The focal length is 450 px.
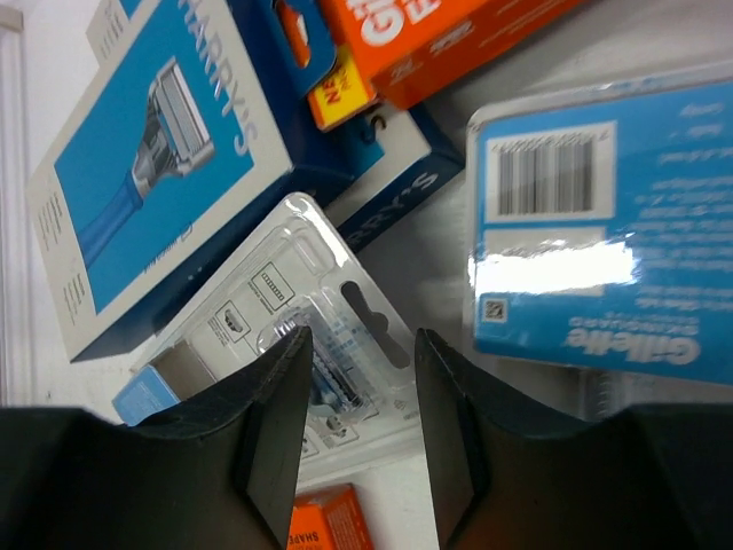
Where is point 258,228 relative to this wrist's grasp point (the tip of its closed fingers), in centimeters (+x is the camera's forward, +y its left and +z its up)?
(0.5, 3.3, 3.4)

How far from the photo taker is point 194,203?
0.176 meters

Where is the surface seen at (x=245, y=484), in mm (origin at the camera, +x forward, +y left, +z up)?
(73, 19, -34)

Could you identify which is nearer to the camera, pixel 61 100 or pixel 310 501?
pixel 310 501

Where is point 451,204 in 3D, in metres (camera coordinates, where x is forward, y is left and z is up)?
(0.187, -0.036, 0.029)

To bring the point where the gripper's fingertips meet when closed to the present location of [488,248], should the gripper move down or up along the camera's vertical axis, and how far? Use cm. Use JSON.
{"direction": "up", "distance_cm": 2.6}

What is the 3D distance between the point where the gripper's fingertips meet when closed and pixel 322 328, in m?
0.013

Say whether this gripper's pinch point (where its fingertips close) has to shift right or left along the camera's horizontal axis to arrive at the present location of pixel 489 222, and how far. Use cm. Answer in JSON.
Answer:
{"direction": "right", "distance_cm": 4.0}

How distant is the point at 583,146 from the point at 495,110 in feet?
0.111

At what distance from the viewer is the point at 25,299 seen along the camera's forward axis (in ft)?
1.447

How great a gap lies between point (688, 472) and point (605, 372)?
0.099 metres

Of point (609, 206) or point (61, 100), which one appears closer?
point (609, 206)

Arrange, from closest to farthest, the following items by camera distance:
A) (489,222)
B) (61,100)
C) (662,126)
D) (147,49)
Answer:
1. (662,126)
2. (489,222)
3. (147,49)
4. (61,100)

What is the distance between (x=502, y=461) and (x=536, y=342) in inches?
3.29

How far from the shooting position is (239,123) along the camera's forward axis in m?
0.158

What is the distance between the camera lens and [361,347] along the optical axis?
0.152 meters

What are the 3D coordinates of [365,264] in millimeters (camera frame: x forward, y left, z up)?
(212, -1, 4)

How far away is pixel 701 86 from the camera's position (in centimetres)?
10.5

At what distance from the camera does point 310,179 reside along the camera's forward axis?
15.6cm

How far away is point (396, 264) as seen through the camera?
20.3 centimetres

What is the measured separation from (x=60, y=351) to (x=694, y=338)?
0.463m

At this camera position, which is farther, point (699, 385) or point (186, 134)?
point (186, 134)

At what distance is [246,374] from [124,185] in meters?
0.149

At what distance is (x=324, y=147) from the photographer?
162 millimetres

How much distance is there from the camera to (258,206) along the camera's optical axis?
6.32 inches

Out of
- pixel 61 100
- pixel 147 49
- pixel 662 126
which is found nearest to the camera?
pixel 662 126

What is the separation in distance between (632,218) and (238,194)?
123mm
